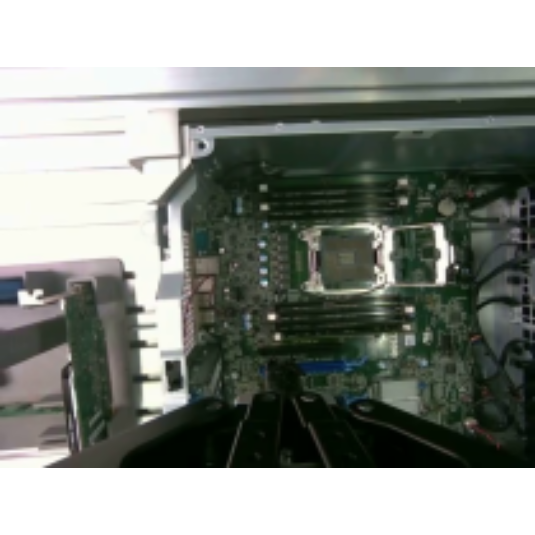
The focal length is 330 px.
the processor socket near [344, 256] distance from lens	35.9cm.
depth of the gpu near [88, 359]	31.4cm.
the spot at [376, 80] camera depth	36.9cm.
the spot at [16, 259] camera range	37.1cm.
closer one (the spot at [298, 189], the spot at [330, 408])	The spot at [330, 408].
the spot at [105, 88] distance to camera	36.7cm.
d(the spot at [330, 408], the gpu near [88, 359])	29.0cm.
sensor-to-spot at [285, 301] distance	35.8cm.
